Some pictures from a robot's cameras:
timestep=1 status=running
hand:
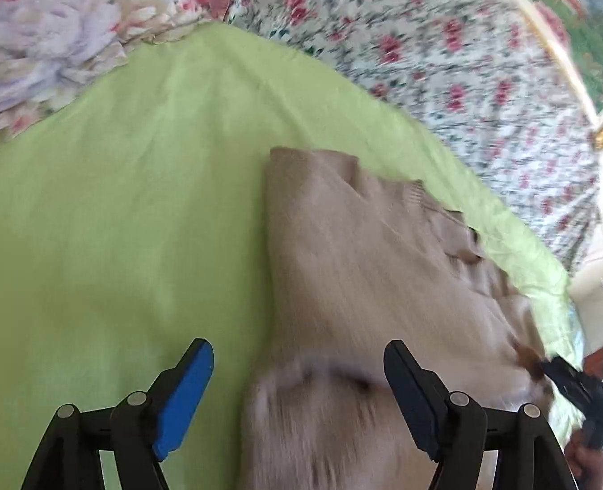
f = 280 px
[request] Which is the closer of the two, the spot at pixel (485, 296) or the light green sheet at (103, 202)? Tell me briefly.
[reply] The light green sheet at (103, 202).
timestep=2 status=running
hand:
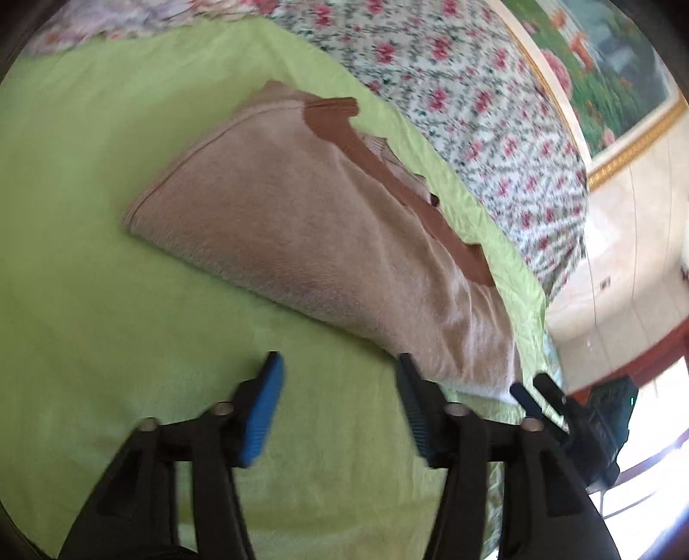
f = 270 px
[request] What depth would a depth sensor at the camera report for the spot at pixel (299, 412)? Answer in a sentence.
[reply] It's 11.5 cm away.
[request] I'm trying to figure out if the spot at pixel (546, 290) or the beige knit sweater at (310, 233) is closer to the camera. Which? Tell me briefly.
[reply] The beige knit sweater at (310, 233), it seems.
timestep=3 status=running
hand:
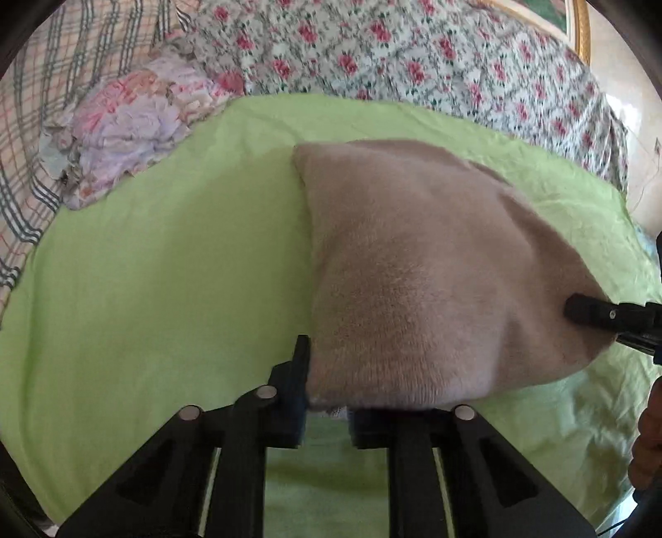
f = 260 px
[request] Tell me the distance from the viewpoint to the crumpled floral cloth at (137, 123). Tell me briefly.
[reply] 30.0 cm, roughly.
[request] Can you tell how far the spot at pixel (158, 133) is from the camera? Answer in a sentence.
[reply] The depth is 34.5 cm.
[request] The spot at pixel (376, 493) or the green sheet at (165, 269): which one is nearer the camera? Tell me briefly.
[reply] the spot at pixel (376, 493)
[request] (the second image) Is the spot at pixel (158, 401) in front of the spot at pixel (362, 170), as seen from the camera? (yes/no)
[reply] Yes.
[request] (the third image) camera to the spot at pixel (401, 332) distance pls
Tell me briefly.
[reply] Depth: 7.9 cm.
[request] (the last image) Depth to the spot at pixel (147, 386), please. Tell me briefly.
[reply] Estimated at 11.7 cm.
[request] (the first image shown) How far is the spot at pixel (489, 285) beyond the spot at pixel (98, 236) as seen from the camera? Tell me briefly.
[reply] by 20.4 cm
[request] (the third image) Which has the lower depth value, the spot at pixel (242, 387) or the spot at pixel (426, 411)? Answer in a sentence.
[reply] The spot at pixel (426, 411) is the nearer one.
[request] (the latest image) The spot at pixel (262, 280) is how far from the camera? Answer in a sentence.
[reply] The spot at pixel (262, 280) sits about 17.9 cm away.
